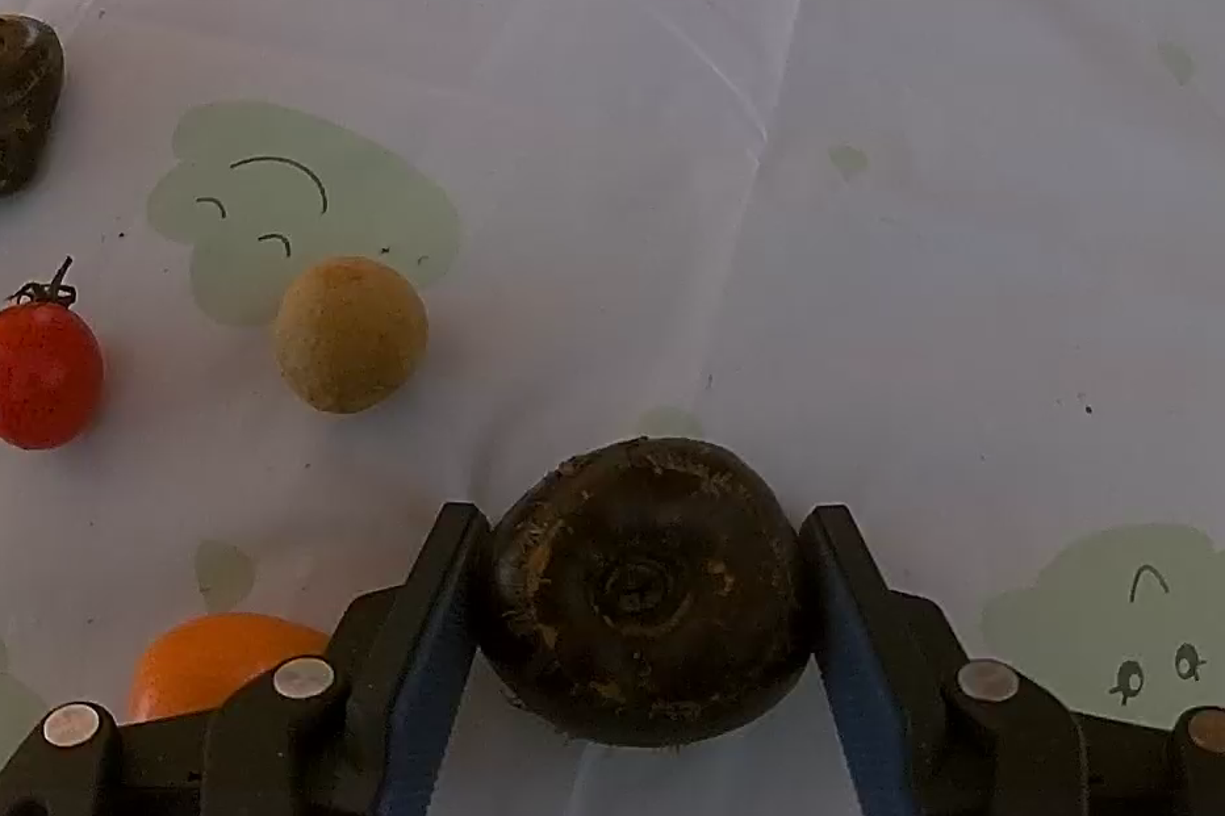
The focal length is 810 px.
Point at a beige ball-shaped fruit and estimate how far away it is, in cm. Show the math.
Position in the image: (352, 330)
Edge pixels: (314, 263), (383, 401)
Span in pixels = √((383 - 314)² + (401 - 263)²) = 154 px
True span ≈ 2.3 cm
Depth = focal length × true span / span in pixels = 810 × 2.3 / 154 = 12.1 cm
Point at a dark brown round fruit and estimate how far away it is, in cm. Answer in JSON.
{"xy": [647, 615], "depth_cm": 9.7}
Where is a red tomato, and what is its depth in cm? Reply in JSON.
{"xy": [38, 375], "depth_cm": 10.7}
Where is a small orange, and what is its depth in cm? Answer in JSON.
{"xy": [205, 660], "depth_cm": 9.0}
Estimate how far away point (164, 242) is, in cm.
13.6
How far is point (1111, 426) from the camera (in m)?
0.129
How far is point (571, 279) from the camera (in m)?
0.136
